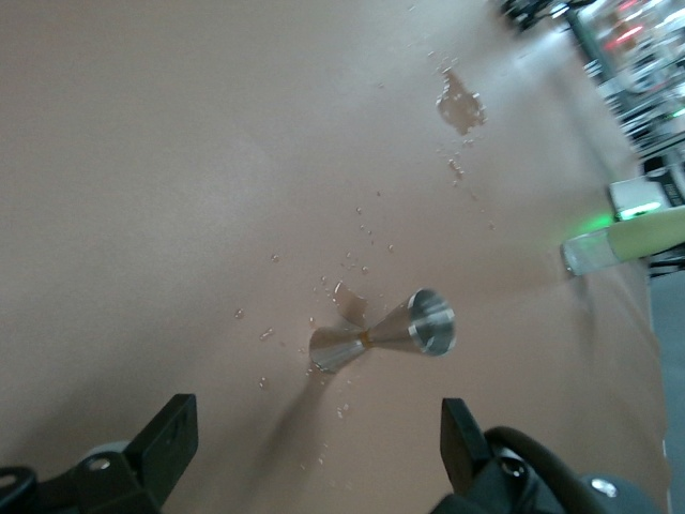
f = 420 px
The remaining forward travel before the fingers are even with the jigger at (420, 326) is 12.8 cm.
The lateral shift required before the jaws line up with the jigger at (420, 326) is 6.2 cm to the right.
